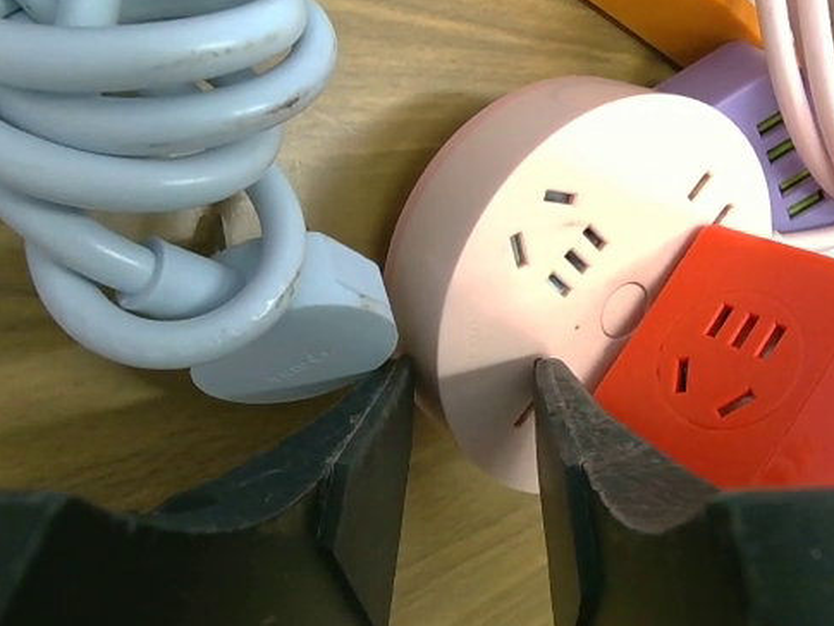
1. Is the purple power strip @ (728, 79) less than 90 mm from where the fingers end? Yes or no?
No
